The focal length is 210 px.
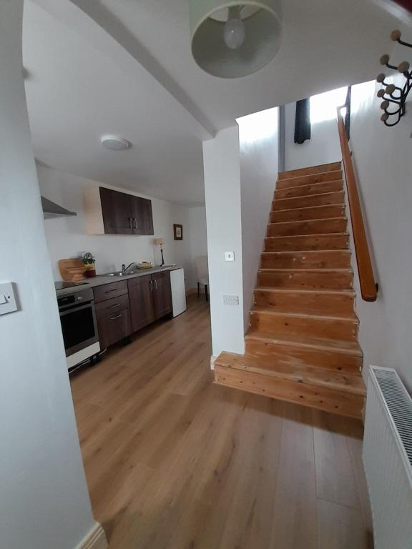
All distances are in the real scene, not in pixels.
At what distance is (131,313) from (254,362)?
1824mm

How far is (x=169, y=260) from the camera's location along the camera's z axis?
4.87 meters

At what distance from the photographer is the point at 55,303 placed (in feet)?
2.63

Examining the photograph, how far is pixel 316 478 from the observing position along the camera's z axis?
46.7 inches

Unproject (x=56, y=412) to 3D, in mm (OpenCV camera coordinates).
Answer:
(-566, 520, 801)

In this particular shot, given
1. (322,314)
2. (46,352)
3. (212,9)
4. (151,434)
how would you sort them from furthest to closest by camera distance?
1. (322,314)
2. (151,434)
3. (46,352)
4. (212,9)

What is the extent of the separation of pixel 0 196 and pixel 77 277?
7.70ft

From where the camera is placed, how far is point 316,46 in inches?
41.6

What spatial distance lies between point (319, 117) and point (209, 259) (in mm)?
4270

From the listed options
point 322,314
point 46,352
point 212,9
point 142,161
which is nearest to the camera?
point 212,9

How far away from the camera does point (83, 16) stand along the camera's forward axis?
0.84m

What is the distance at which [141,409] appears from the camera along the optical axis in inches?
68.7

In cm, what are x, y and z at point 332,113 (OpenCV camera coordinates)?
(241, -308, 405)

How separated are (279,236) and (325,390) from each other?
1.90 m

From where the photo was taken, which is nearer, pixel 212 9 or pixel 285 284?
pixel 212 9

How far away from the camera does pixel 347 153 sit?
80.4 inches

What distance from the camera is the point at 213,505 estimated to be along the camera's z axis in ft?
3.57

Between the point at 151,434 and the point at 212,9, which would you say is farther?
the point at 151,434

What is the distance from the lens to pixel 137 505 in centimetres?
111

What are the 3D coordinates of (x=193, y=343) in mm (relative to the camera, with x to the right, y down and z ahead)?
(-168, 926, 2842)

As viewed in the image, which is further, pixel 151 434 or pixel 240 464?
pixel 151 434

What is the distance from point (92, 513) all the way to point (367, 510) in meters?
1.33

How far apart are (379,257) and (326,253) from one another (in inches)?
44.3
